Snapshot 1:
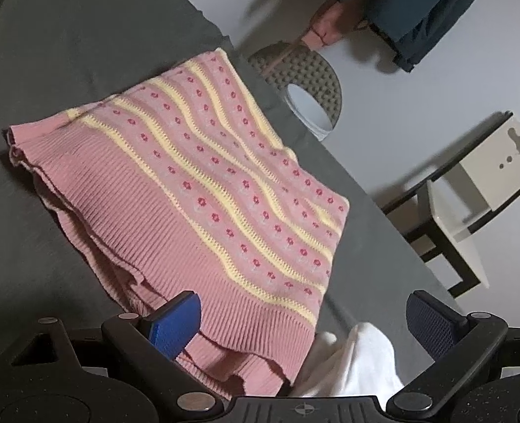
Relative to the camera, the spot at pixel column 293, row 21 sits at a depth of 1428 mm.
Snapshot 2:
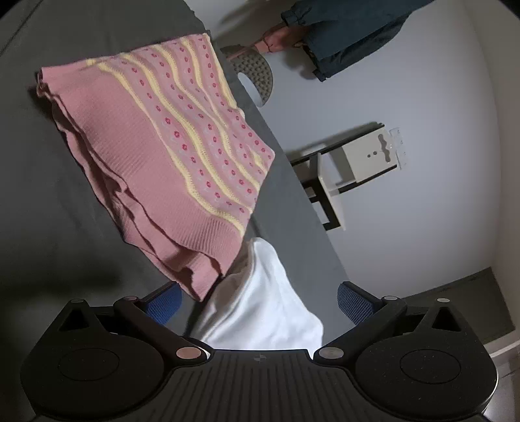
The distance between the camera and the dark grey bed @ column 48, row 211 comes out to 114 mm.
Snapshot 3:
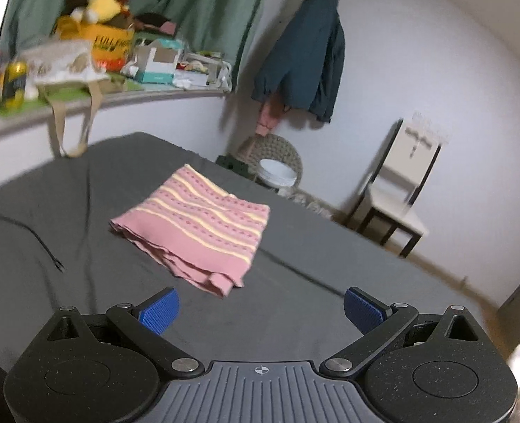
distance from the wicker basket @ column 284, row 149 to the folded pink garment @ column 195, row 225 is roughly 1397 mm
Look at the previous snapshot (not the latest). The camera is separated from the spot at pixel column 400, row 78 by 1166 mm.
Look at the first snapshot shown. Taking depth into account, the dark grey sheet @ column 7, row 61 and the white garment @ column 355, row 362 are 352 mm apart.
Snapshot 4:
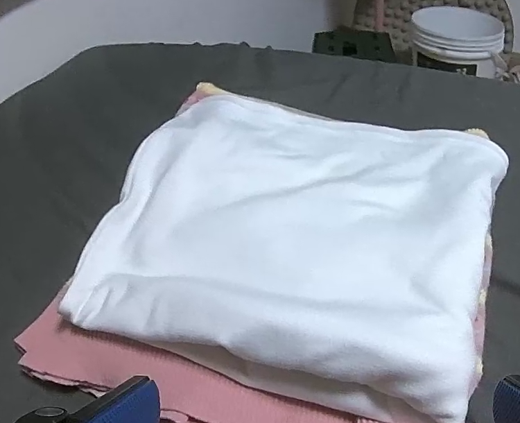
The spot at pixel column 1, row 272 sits 370 mm from the camera.
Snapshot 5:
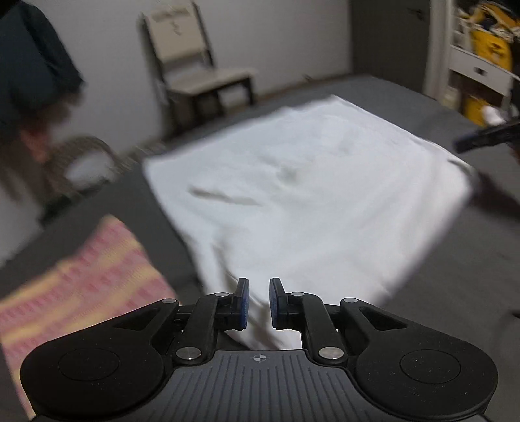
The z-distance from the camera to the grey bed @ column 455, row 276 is 192 mm.
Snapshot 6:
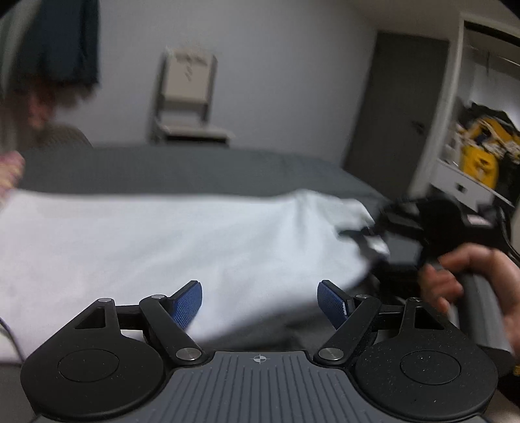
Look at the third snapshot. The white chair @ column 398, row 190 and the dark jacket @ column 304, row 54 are 1113 mm apart.
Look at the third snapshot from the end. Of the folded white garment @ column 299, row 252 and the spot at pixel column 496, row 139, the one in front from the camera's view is the folded white garment @ column 299, row 252.
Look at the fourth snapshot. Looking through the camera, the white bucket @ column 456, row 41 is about 1111 mm away.
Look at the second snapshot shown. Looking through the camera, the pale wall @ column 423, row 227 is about 1826 mm away.
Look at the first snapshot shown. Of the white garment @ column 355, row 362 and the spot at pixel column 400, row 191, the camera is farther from the spot at pixel column 400, row 191.
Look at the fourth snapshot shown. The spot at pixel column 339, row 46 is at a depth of 1239 mm.
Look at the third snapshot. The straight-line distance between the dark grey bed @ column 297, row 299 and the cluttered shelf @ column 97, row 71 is 800 mm.
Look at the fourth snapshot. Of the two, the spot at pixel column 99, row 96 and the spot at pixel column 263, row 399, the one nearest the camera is the spot at pixel column 263, row 399.
